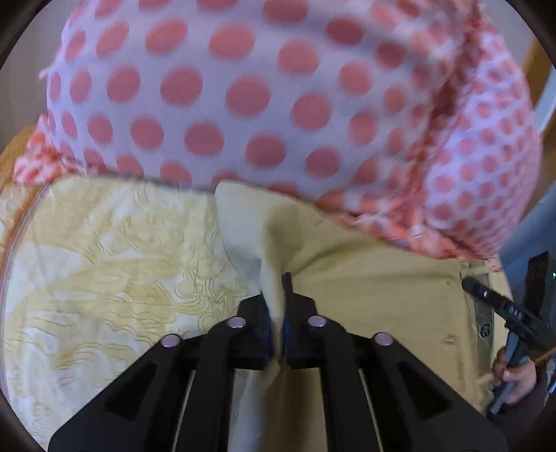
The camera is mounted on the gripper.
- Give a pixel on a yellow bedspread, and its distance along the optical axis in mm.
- (104, 264), 96 mm
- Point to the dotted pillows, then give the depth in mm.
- (243, 90), 100 mm
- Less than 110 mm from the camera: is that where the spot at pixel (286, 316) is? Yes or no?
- yes
